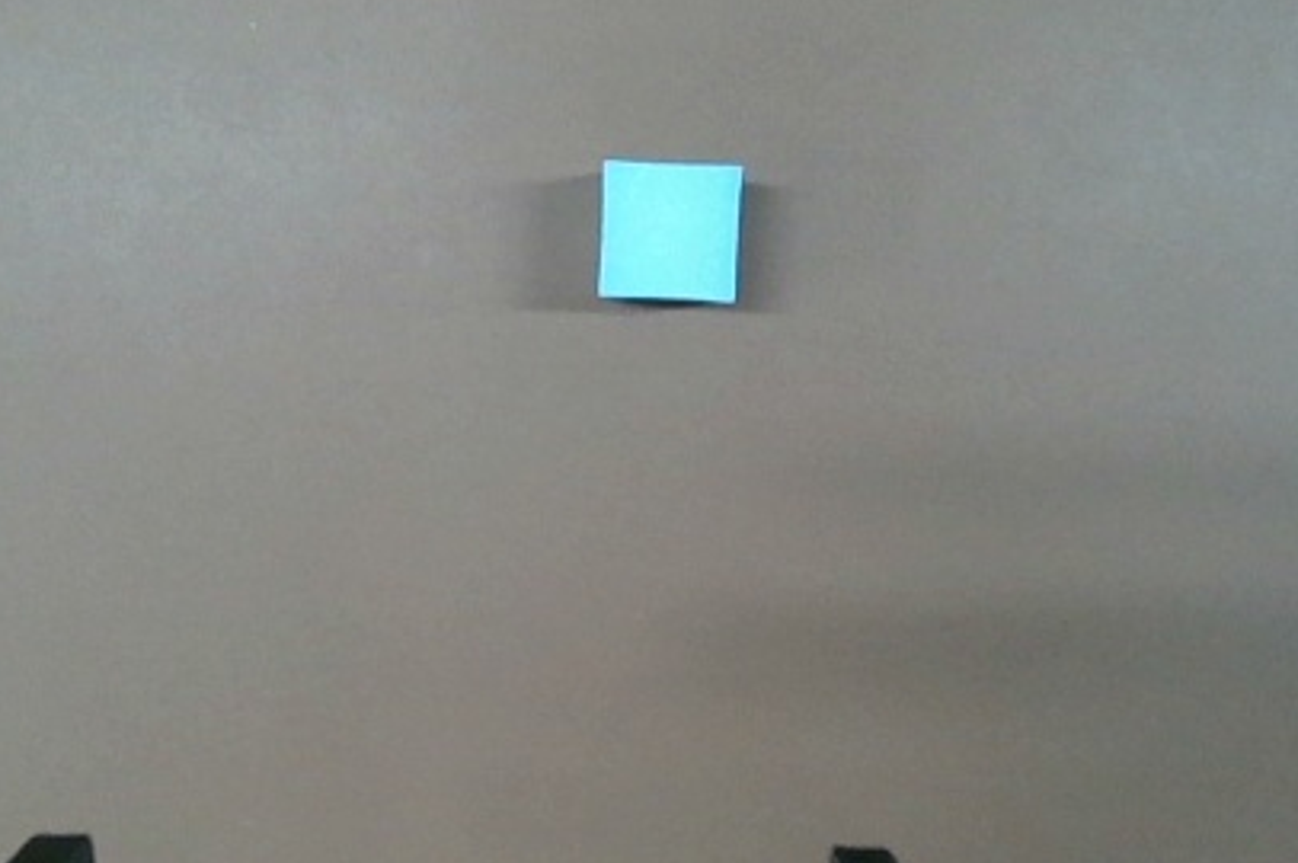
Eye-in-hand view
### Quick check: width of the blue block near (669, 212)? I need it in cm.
About 5.9 cm

